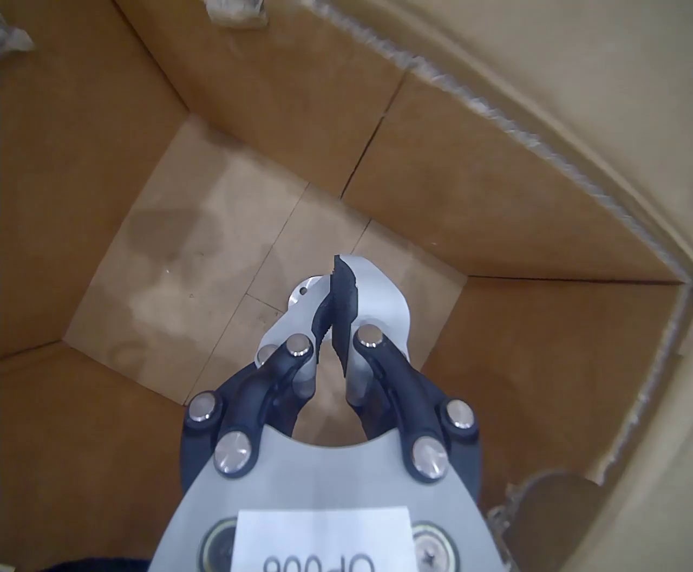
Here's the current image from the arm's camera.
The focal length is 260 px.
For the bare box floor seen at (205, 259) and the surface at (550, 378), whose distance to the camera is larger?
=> the bare box floor seen at (205, 259)
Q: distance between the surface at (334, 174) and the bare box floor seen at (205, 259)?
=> 0.130 metres
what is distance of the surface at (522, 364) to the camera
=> 0.150 metres
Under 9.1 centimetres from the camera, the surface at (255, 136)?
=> no
